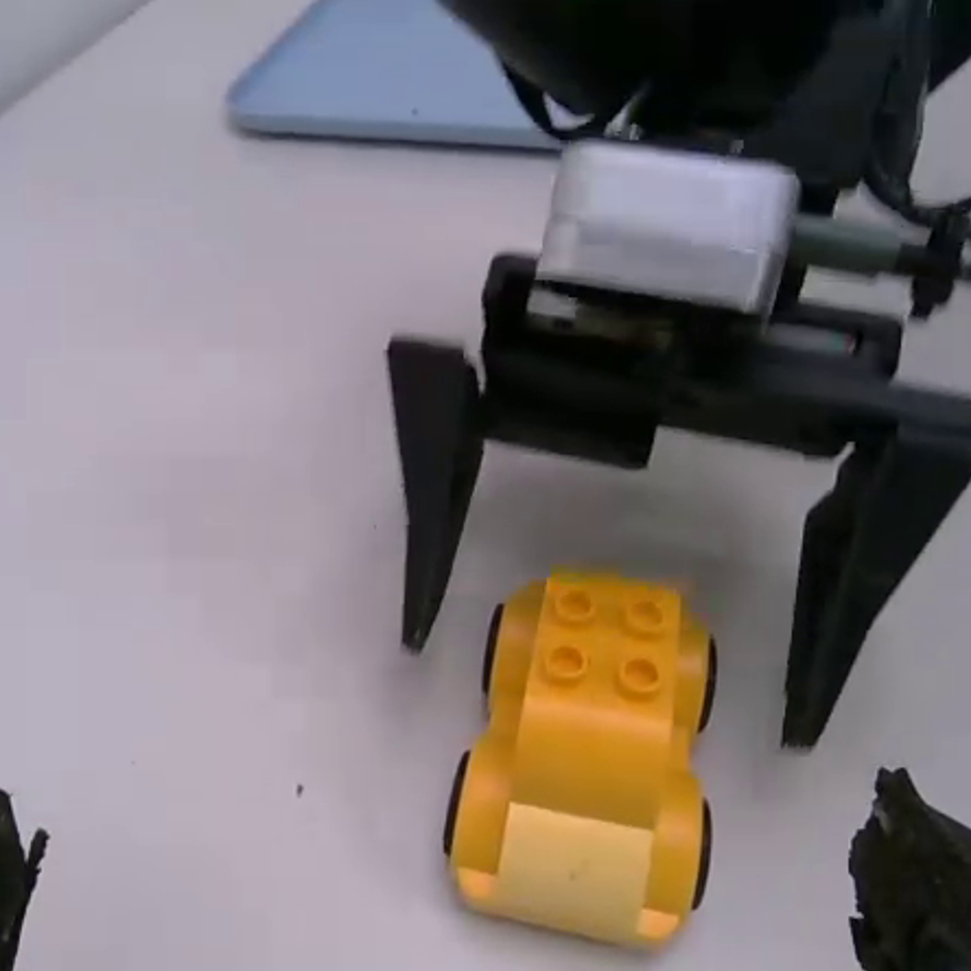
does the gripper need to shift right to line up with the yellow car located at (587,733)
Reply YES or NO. YES
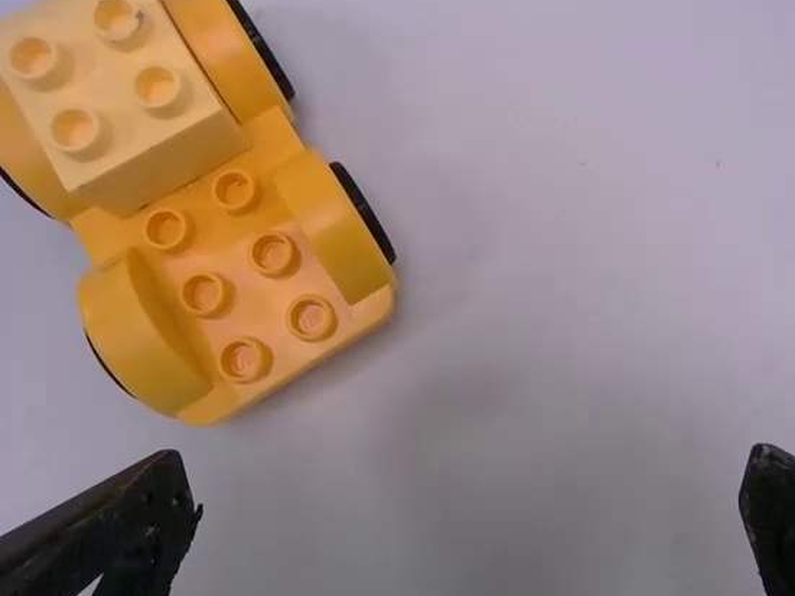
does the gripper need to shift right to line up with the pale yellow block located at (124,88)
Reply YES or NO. NO
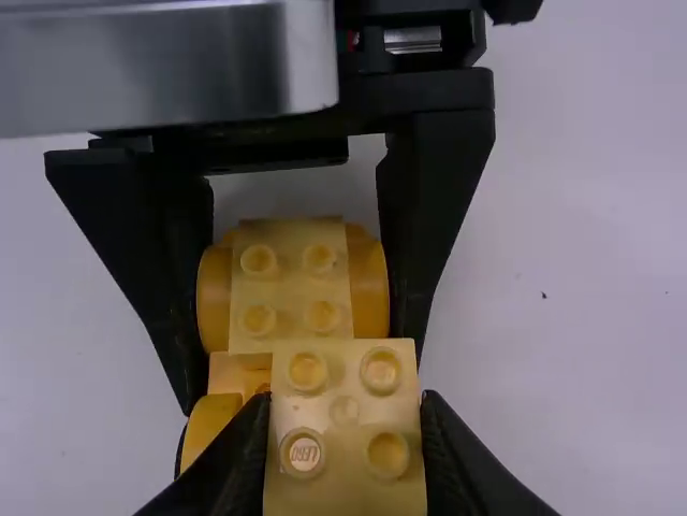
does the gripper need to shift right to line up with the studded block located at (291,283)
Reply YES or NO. NO
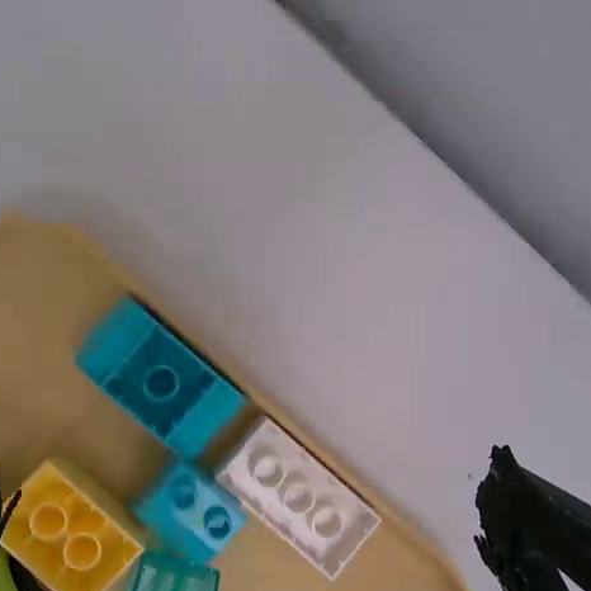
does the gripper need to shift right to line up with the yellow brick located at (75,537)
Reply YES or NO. NO
